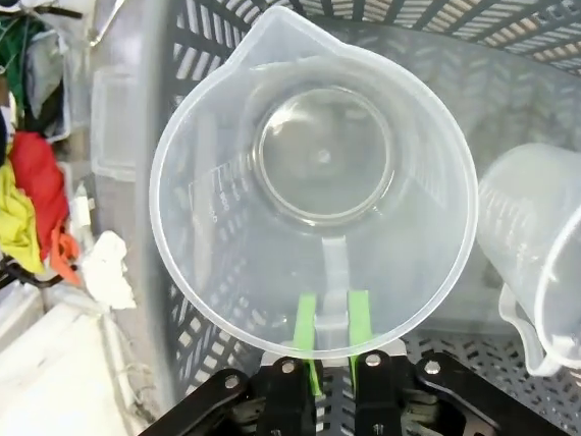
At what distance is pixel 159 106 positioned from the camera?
0.111 m

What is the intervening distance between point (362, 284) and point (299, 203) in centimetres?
7.4

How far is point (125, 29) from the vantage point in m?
1.058

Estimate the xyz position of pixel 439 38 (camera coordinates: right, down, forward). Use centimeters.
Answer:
(8.8, -10.7, 19.0)

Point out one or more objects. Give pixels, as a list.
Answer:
- clear handled measuring beaker (314, 159)

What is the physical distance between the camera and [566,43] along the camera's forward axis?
0.129m

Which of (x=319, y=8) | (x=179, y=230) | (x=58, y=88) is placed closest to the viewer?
(x=179, y=230)

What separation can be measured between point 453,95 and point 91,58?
1312mm

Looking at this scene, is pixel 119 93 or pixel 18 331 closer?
pixel 119 93

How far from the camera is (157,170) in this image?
98mm

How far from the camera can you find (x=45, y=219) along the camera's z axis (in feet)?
3.517

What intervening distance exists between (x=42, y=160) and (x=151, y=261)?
1.255m

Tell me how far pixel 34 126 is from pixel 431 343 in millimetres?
1351

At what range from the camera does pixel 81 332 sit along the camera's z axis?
1.309 m

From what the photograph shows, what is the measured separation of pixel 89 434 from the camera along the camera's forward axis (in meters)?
1.214

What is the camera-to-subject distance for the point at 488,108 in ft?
0.656

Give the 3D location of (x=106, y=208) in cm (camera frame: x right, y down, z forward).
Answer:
(-68.8, -3.6, 127.0)

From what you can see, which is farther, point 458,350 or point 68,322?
point 68,322
